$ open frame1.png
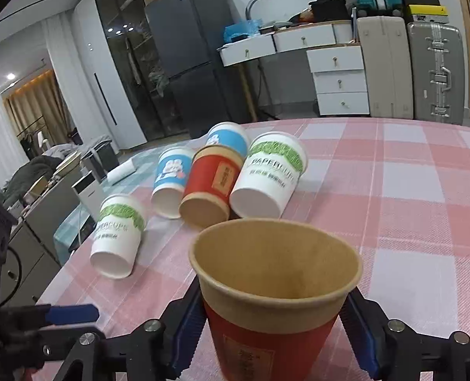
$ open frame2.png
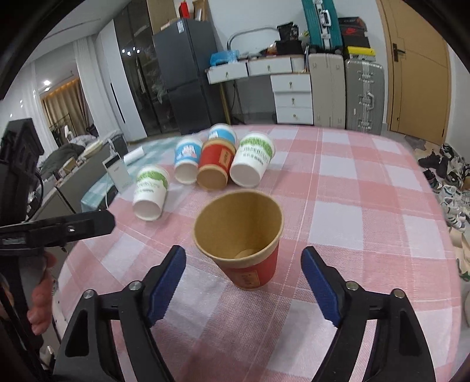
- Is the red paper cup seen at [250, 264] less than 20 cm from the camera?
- Yes
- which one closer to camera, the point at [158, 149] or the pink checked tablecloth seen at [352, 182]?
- The pink checked tablecloth seen at [352, 182]
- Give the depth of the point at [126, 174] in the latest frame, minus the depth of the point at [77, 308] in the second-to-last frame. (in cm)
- 39.6 cm
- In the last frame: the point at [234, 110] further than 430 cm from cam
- No
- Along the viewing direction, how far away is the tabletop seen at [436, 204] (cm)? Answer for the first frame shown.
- ~17.8 cm
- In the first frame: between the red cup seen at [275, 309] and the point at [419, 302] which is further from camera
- The point at [419, 302]
